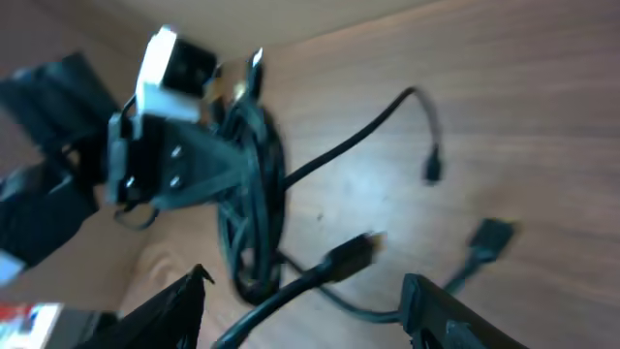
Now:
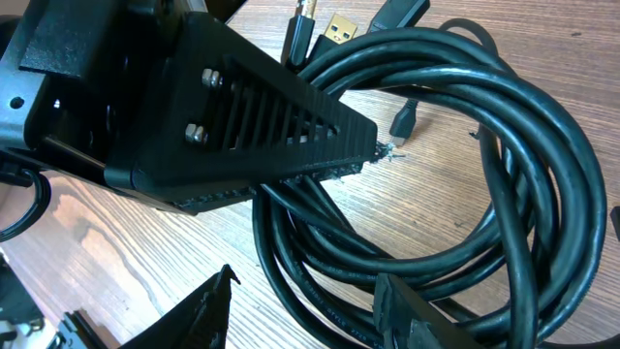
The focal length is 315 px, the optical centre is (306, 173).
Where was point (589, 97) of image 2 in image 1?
[552, 132]
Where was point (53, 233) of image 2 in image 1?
hidden
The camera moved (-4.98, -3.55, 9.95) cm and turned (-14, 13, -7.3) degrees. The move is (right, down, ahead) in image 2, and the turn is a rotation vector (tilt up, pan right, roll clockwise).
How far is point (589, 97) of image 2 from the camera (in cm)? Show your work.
Match in image 1: (552, 132)
Lens distortion: small
With the camera's turn undone = (552, 132) rotated by (14, -13, 7.3) degrees = (468, 86)
Disparity in x = 468 - 589 = -121 px
Pixels from centre = 468 - 306 = 162 px
Depth = (focal length * move right - pixels from centre * move ahead) / disparity = (315 * (-4.98) - 162 * 9.95) / (-121) = (-1568.7 - 1611.9) / (-121) = -3180.6 / (-121) = 26.3 cm
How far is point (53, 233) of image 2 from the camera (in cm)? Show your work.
Match in image 1: hidden, so can't triangulate
Depth ≈ 58.7 cm
